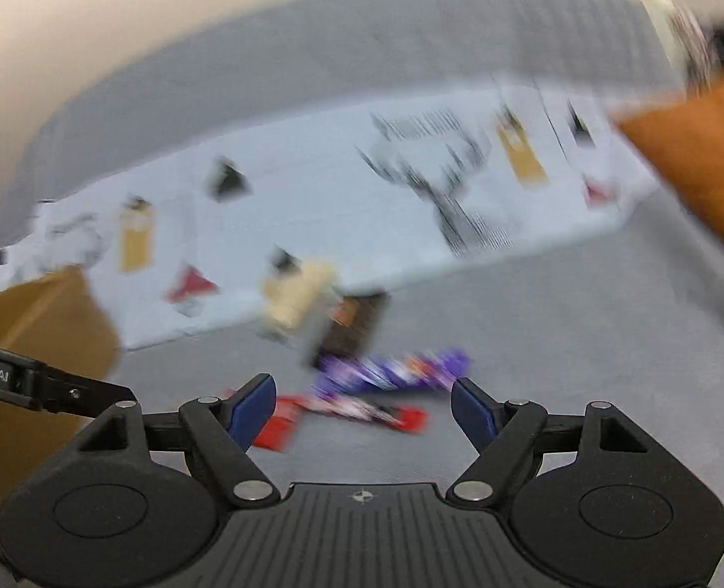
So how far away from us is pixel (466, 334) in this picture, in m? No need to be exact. 0.33 m
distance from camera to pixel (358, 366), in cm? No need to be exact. 31 cm
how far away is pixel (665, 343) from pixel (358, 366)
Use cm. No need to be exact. 28 cm
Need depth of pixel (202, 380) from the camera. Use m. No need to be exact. 0.35 m
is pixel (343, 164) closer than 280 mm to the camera no
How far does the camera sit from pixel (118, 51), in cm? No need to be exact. 61 cm
